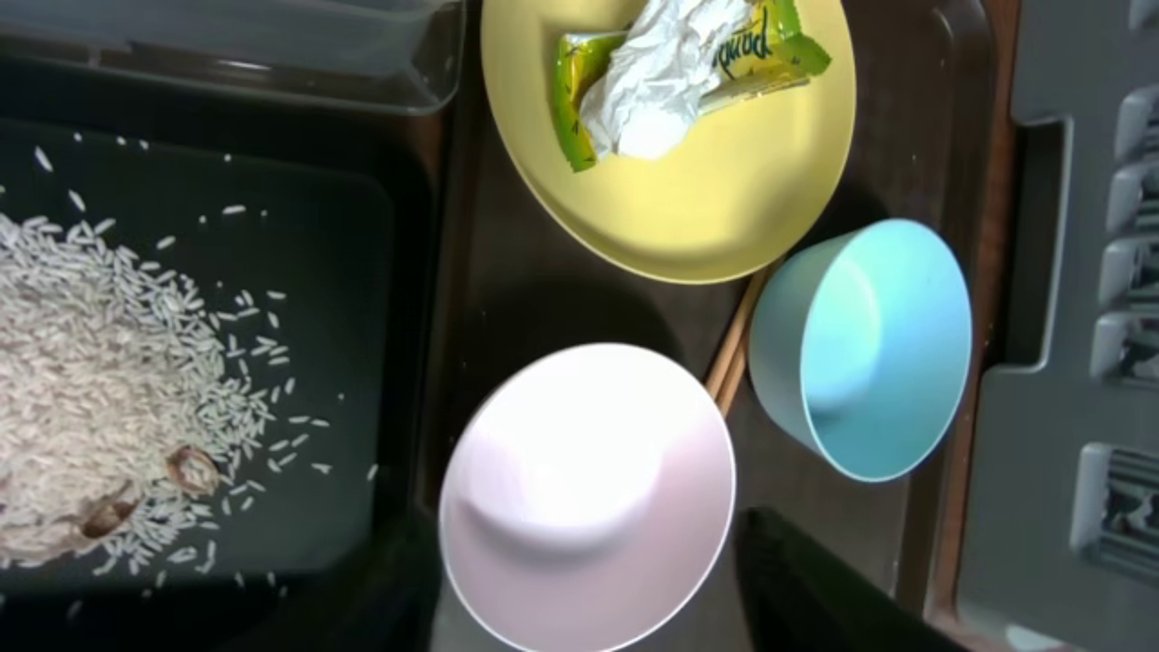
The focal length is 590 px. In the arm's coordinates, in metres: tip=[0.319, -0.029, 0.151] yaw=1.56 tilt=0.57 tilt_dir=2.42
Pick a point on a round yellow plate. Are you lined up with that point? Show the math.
Round yellow plate: pixel (694, 216)
Spot straight below the gripper: (434, 397)
Gap right in the image ~ 0.120 m
Gap up in the image ~ 0.080 m
Image right, in the arm's axes = (cos(yaw), sin(yaw)) = (cos(1.56), sin(1.56)) = (0.011, 1.000)
Image up, in the arm's axes = (-sin(yaw), cos(yaw)) = (-1.000, 0.011)
Move = gap right * image right + gap up * image up = 0.120 * (0.011, 1.000) + 0.080 * (-1.000, 0.011) = (-0.079, 0.121) m
Goal = tip + move = (0.319, -0.029) + (-0.079, 0.121) = (0.240, 0.092) m
Length of the move = sqrt((-0.079)**2 + 0.121**2) = 0.145 m
Lined up (within 0.02 m)? 0.145 >= 0.02, so no
